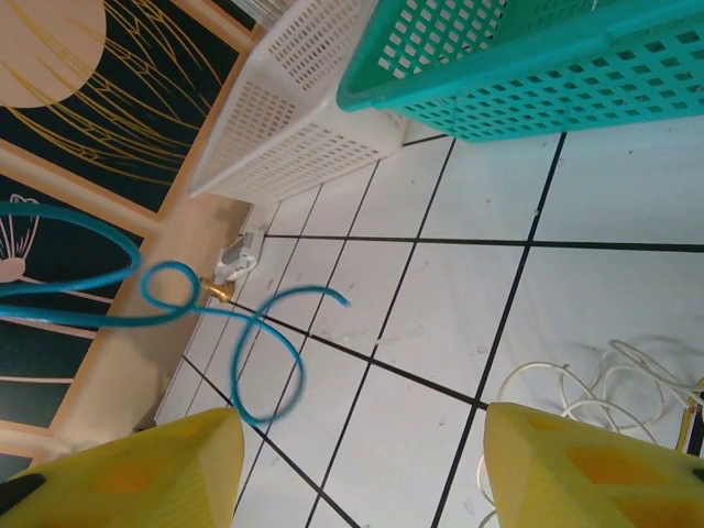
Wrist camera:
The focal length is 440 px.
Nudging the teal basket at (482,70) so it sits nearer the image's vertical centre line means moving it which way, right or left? Left
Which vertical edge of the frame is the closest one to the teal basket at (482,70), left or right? Right
